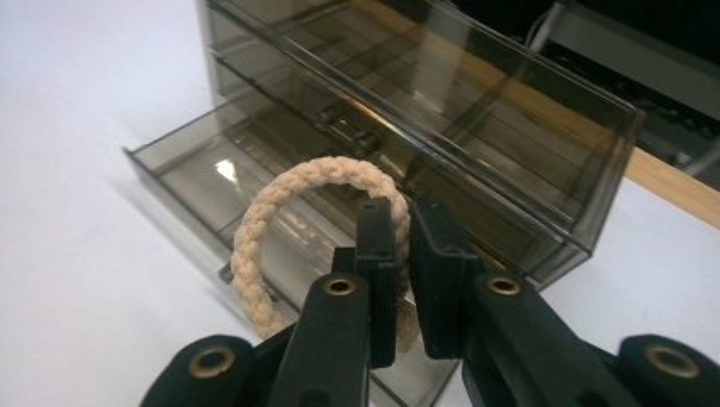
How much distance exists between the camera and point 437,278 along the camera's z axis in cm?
7.2

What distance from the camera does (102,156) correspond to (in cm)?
24.8

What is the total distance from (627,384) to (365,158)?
14.4 centimetres

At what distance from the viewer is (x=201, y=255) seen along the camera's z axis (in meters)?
0.218

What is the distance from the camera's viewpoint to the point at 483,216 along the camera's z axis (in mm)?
161

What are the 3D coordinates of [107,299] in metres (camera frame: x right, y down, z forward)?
(-0.133, 0.051, 0.193)

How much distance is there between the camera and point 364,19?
264 mm

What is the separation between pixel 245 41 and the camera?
19.8 centimetres

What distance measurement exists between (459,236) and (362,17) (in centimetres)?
23.4

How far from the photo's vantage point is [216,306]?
20.1 cm

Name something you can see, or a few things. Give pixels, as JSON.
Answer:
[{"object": "cream braided rope ring", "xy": [292, 226]}]

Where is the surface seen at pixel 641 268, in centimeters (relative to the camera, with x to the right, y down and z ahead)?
(20.7, 4.8, 26.9)

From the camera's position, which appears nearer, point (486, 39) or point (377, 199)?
point (377, 199)

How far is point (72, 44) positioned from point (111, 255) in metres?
0.221

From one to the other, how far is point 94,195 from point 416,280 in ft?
0.761

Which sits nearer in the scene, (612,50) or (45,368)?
(45,368)

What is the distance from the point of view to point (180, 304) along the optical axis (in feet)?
0.652

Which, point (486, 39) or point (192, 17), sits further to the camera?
point (192, 17)
